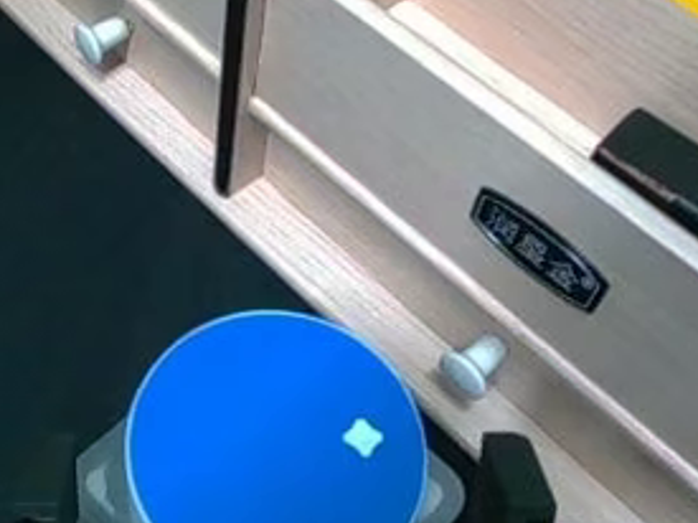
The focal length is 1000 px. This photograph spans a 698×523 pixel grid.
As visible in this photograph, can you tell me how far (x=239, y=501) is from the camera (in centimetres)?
17.6

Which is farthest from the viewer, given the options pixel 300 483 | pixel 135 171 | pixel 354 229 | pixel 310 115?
pixel 135 171

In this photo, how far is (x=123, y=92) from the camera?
285 mm

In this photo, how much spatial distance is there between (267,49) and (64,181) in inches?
3.19

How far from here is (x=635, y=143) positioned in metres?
0.221

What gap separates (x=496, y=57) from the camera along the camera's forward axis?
25.7 centimetres

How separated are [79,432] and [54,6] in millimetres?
139

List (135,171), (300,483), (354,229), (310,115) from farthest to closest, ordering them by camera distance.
(135,171), (354,229), (310,115), (300,483)

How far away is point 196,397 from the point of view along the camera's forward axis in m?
0.185

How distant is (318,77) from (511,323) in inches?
2.61

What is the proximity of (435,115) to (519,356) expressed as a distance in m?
0.064

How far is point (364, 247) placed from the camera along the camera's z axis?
0.834 feet

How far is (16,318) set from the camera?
247 millimetres

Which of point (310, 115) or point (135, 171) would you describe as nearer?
point (310, 115)

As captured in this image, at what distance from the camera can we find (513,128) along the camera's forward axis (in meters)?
0.184

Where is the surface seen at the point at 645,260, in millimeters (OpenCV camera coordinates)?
(51, -1, 180)

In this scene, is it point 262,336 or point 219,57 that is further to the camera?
point 219,57

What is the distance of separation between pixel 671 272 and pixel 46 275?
153 millimetres

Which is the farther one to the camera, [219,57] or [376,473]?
[219,57]

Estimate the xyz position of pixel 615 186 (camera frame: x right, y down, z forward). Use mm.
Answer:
(46, -13, 180)

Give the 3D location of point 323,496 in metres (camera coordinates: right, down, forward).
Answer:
(-0.005, 0.040, 0.178)

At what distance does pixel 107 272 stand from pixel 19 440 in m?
0.049

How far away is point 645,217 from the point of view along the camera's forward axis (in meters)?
0.177
